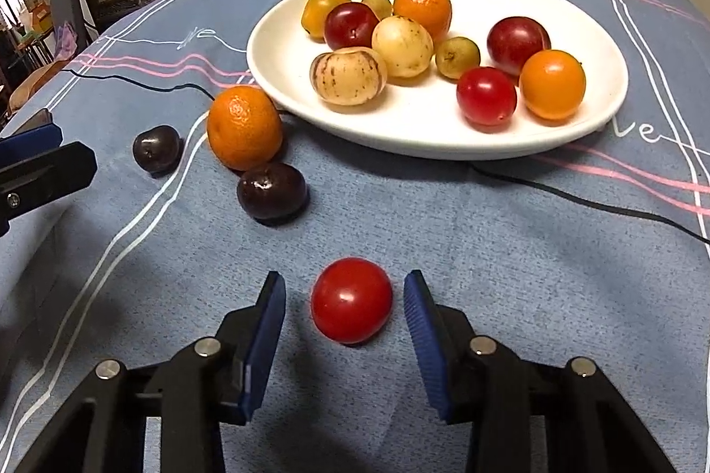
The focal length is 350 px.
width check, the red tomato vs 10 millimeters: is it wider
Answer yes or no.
Yes

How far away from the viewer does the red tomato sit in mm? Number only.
111

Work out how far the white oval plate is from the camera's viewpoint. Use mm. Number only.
126

